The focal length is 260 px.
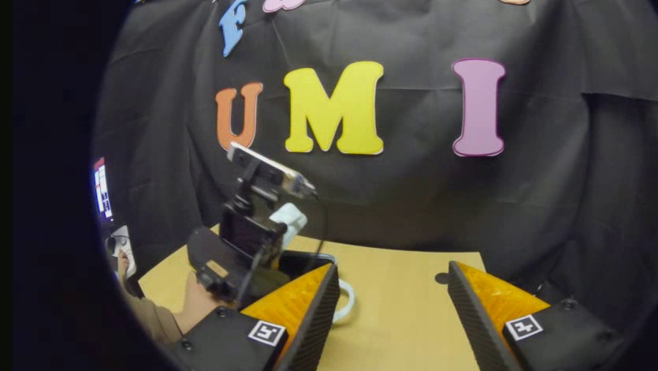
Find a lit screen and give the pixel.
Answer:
(101, 186)

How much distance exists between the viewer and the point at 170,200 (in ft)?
3.891

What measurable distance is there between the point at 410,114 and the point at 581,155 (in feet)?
2.017

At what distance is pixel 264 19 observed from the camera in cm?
87.8

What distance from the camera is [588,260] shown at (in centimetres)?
54.1

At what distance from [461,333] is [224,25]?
5.328ft

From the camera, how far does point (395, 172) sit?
0.770 meters

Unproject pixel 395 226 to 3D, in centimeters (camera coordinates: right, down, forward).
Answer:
(21.9, 15.5, 83.7)

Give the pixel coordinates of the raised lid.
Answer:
(289,217)

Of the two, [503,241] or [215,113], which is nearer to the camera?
[503,241]

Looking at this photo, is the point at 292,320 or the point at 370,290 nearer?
the point at 292,320

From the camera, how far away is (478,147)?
0.646m

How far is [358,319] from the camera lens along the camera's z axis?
0.570 metres

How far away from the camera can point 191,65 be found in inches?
44.50

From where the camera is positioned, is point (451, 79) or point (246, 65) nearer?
point (451, 79)

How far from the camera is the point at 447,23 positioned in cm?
58.6

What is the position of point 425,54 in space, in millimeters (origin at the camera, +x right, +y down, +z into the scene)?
(268, -447, 641)

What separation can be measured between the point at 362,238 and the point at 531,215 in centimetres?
60.4

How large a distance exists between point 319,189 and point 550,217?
823mm
